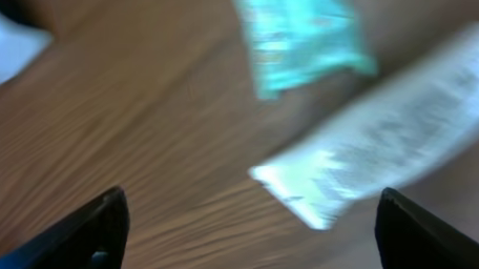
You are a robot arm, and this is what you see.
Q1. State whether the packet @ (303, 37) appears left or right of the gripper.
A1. right

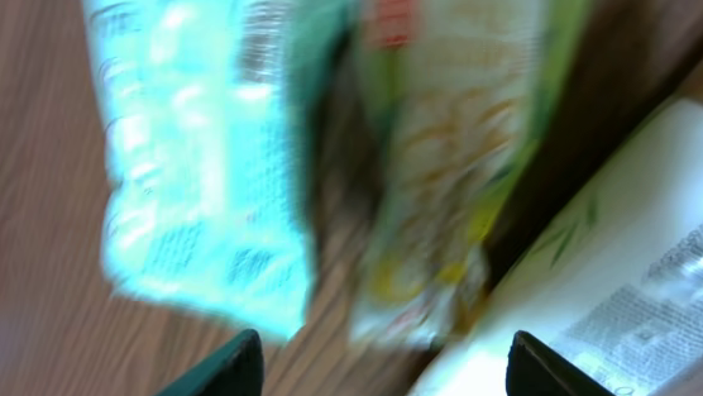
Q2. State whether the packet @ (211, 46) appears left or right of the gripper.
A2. left

